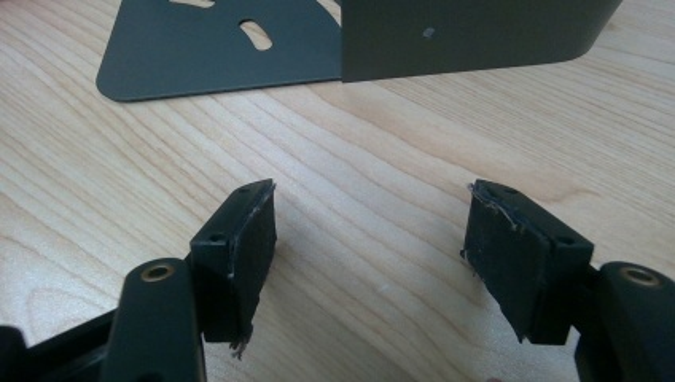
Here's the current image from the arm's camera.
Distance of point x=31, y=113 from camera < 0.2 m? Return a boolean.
true
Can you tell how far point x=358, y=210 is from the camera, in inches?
approx. 4.5 in
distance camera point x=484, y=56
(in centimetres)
approx. 13.8 cm
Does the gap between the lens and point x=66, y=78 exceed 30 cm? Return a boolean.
false
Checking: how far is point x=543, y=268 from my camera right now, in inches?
approx. 2.4 in
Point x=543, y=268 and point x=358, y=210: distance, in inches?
approx. 2.4 in
